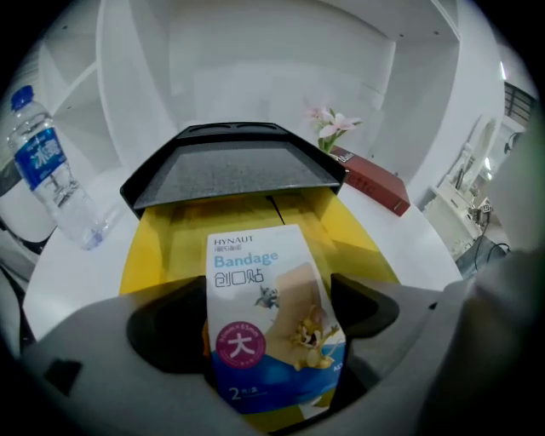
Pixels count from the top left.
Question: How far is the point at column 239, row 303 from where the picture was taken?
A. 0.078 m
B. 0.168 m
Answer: A.

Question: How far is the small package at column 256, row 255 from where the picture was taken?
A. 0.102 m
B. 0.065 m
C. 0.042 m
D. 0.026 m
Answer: A.

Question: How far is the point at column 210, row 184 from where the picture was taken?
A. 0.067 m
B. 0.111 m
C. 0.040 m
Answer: B.

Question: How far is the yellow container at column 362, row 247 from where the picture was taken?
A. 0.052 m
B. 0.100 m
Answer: B.

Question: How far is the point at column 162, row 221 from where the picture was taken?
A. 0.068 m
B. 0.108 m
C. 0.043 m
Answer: B.

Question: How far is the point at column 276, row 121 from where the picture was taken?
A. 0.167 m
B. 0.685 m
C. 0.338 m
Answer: C.

